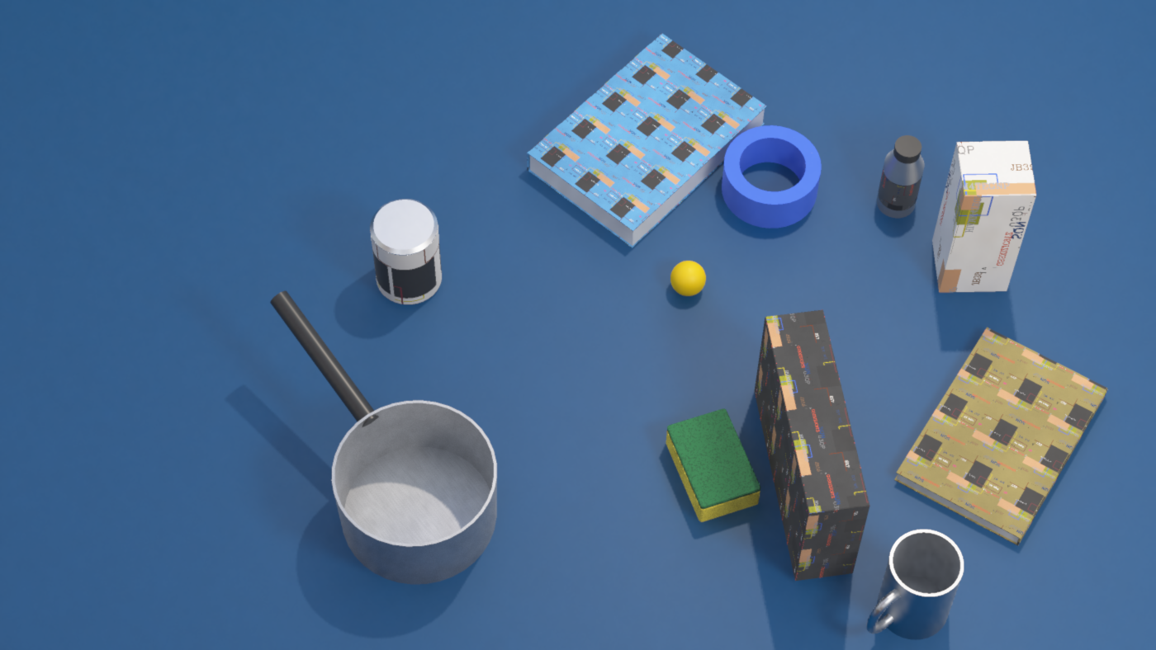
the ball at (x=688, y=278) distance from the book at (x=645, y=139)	0.20 metres
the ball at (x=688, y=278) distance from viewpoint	2.56 metres
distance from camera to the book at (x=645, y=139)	2.66 metres
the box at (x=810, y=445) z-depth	2.31 metres
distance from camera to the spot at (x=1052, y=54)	2.78 metres
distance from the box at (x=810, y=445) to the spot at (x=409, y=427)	0.43 metres
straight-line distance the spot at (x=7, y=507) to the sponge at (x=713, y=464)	0.75 metres
